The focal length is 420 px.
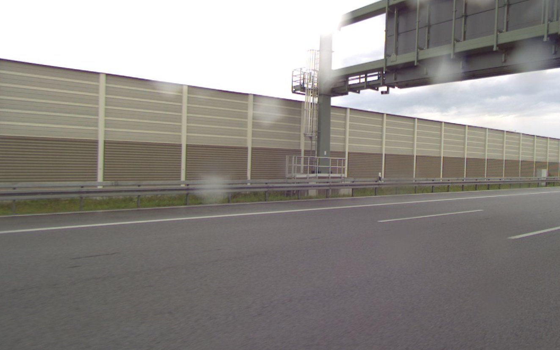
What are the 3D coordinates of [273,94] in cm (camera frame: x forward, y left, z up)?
(2545, 38, 468)

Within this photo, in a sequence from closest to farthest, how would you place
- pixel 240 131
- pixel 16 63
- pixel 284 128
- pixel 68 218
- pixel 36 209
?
pixel 68 218 → pixel 36 209 → pixel 16 63 → pixel 240 131 → pixel 284 128

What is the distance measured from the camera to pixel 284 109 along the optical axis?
86.3ft

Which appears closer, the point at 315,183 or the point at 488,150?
the point at 315,183

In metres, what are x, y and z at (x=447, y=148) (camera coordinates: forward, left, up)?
(37.03, -15.20, 2.29)

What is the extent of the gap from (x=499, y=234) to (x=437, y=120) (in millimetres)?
28626

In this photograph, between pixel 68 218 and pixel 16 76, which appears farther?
pixel 16 76

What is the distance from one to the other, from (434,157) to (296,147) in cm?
1508

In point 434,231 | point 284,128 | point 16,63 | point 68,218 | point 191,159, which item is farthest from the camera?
point 284,128

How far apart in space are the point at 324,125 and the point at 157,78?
9.77m

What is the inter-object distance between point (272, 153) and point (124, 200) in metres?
10.00

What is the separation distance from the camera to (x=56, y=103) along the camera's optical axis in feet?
63.1

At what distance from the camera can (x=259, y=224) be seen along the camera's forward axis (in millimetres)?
10904

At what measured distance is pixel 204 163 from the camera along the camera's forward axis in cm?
2317

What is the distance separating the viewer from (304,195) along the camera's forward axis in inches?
877

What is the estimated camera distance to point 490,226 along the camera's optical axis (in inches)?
415

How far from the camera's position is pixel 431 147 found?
35583mm

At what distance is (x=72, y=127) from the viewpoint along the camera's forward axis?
1961 cm

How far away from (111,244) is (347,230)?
16.6 feet

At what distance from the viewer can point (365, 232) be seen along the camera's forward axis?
9543 millimetres

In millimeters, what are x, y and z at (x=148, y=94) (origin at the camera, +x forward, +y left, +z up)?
(21482, 6492, 3861)

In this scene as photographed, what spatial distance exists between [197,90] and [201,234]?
1497cm

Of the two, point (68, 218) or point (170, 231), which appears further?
point (68, 218)
